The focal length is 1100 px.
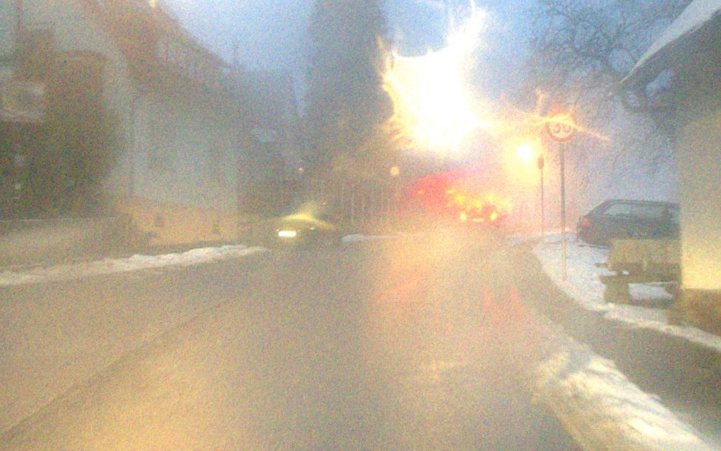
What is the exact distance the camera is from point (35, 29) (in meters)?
32.0

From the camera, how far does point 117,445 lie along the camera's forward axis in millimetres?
6928

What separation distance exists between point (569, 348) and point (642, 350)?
1138 mm

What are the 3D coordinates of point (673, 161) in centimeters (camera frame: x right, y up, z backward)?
(358, 71, -1279)

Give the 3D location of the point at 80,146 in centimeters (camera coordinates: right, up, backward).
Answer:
(-668, 179, -2605)

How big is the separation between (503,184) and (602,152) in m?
1.79

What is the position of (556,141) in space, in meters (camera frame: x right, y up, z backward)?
(3.43, 1.41, -19.50)

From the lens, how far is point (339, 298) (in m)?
17.0

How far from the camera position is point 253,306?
15.3 meters

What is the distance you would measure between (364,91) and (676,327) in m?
49.3

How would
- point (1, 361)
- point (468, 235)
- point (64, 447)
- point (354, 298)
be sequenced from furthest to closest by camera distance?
point (468, 235) → point (354, 298) → point (1, 361) → point (64, 447)

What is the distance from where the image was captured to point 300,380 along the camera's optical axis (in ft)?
30.9

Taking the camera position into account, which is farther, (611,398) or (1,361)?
(1,361)

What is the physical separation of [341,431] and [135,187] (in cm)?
2499

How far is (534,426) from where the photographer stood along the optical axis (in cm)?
772

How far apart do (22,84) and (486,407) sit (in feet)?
49.3

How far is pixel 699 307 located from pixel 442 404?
5544 millimetres

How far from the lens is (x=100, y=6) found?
104 feet

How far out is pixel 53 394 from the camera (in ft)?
28.0

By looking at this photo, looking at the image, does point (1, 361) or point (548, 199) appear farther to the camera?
point (548, 199)

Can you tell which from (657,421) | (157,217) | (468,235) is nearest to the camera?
(657,421)

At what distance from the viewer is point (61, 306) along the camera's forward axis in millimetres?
15157

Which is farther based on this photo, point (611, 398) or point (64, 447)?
point (611, 398)
